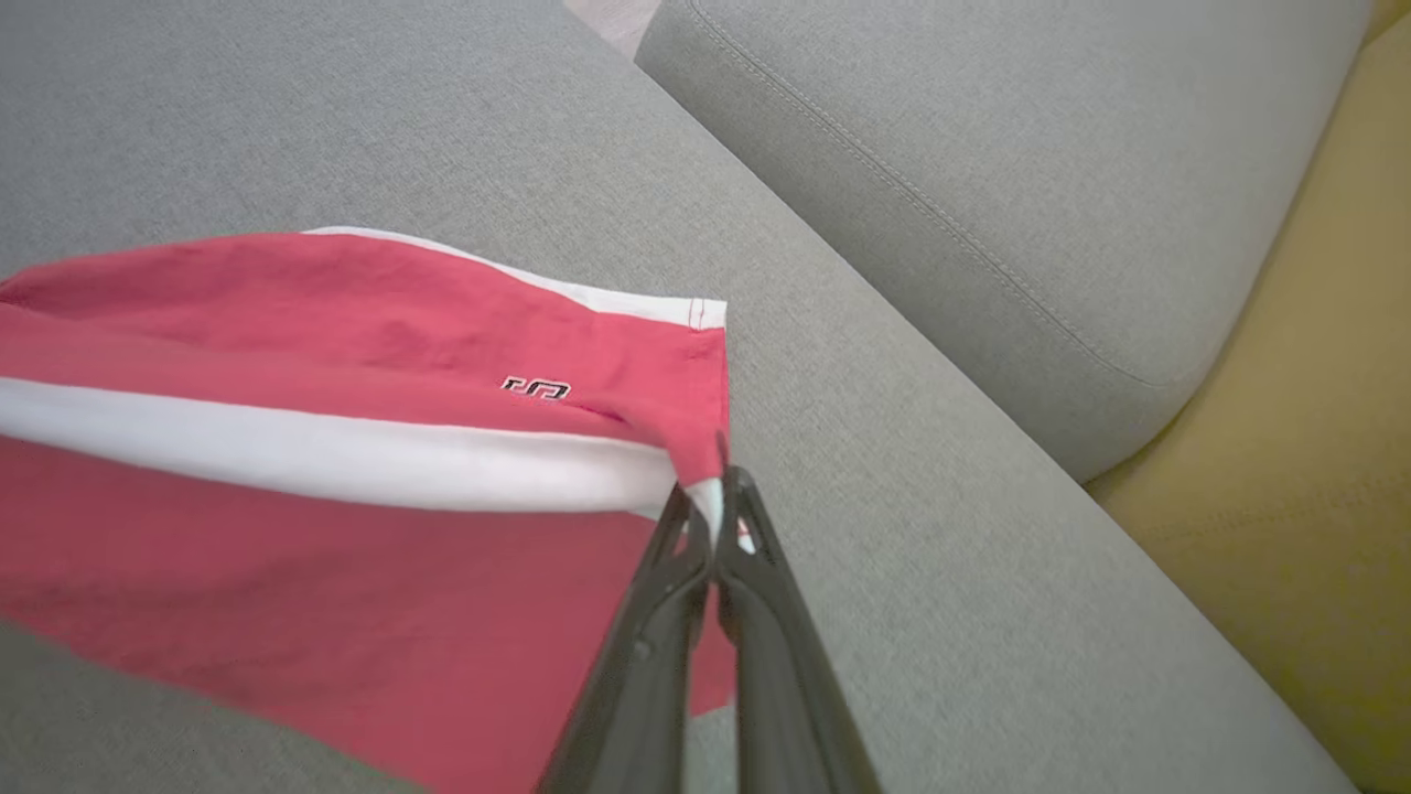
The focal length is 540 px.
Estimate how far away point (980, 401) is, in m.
0.32
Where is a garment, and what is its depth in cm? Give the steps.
Pixel: (389, 560)
Opposite edges: (289, 725), (392, 234)
Apparent span = sqrt((392 - 289)**2 + (725 - 234)**2) = 502 px
Physical span ~ 19.4 cm
Depth = focal length * physical span / apparent span = 540 * 19.4 / 502 = 20.9 cm
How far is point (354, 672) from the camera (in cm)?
19.0
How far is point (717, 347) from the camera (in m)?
0.27
